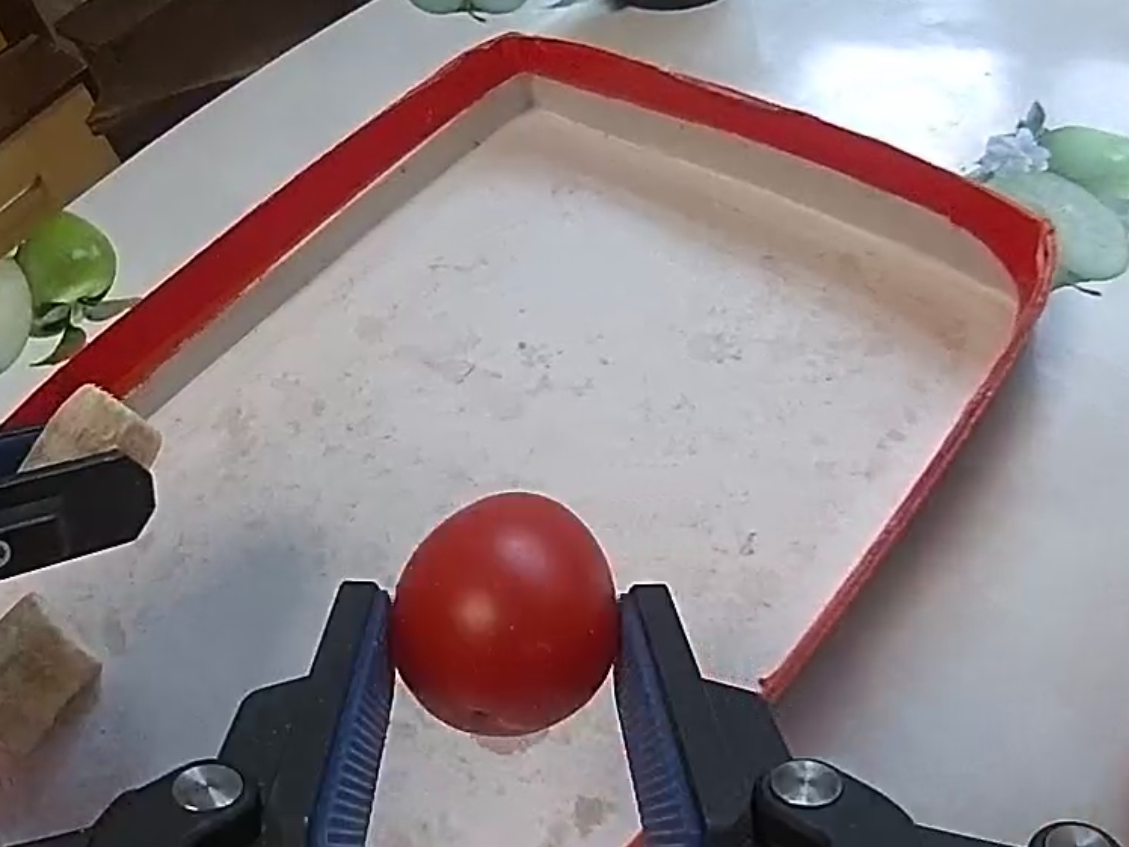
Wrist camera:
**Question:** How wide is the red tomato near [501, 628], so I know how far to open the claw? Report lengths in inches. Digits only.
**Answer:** 1.2

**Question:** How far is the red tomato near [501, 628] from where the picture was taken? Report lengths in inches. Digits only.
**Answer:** 4.2

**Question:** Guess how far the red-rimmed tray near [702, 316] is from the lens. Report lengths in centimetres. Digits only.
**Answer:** 24.7

